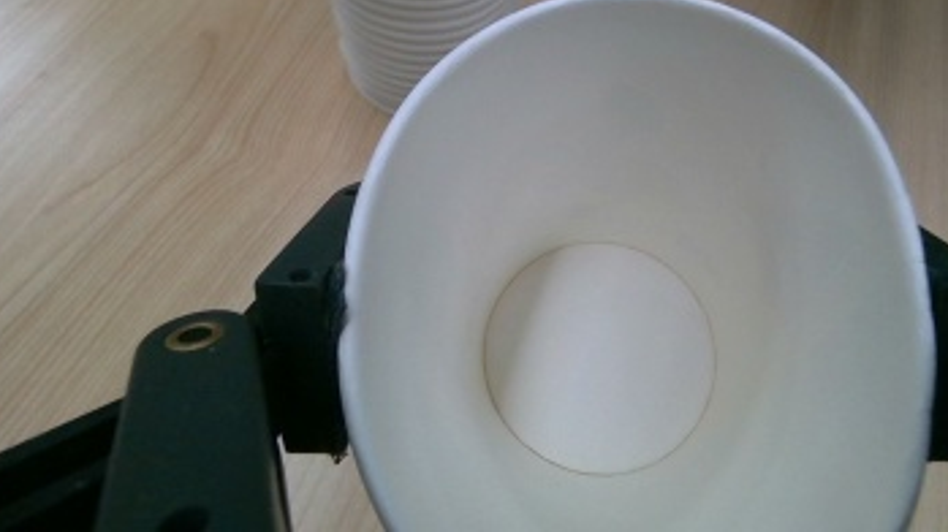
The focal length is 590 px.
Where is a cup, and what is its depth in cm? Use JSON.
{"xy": [639, 289], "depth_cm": 12.6}
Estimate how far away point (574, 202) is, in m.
0.117
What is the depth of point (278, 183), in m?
0.230
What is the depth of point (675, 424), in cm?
11.2
